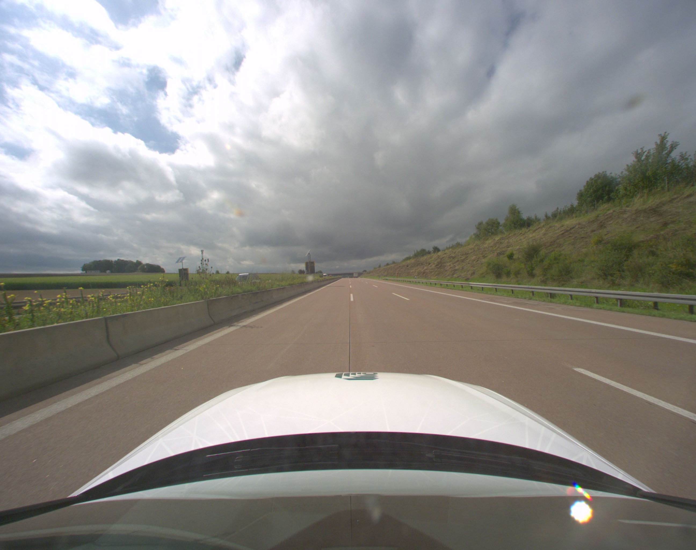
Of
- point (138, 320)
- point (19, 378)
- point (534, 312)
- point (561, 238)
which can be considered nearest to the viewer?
point (19, 378)

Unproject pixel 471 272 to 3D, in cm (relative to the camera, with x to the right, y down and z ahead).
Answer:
(1591, -10, 3505)

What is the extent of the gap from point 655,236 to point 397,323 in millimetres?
19340

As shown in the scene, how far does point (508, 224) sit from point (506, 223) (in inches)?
157

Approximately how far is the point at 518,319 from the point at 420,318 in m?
3.03

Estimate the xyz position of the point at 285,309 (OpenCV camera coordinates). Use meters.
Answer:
(-3.07, 1.63, 11.83)

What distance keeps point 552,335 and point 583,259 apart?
1755 centimetres

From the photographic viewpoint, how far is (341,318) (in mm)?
9279

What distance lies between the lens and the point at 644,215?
19232 millimetres

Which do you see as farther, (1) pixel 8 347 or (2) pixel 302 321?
(2) pixel 302 321

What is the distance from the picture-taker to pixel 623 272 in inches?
574

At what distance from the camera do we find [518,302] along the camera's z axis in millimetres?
13212

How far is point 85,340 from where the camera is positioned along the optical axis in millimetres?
4548

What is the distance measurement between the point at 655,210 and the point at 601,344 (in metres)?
22.2

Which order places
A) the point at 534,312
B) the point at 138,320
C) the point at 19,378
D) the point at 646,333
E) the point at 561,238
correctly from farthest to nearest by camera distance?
the point at 561,238 > the point at 534,312 > the point at 646,333 > the point at 138,320 > the point at 19,378

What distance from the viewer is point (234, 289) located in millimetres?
11134

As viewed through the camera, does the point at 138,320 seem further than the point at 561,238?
No

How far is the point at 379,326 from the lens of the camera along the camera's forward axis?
7704 millimetres

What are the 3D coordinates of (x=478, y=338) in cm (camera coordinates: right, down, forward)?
(291, 149, 604)

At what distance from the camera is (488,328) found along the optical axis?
7211 millimetres

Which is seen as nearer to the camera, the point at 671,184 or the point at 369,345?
the point at 369,345

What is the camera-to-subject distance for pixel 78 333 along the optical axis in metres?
4.44

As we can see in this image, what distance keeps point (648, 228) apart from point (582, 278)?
6.18 m
